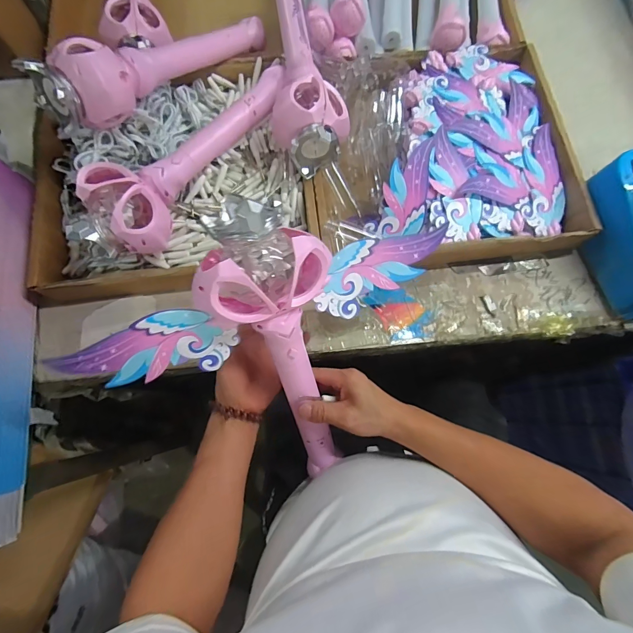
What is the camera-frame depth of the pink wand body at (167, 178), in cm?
46.2
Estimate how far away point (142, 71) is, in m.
0.447
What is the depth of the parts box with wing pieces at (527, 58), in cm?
52.5
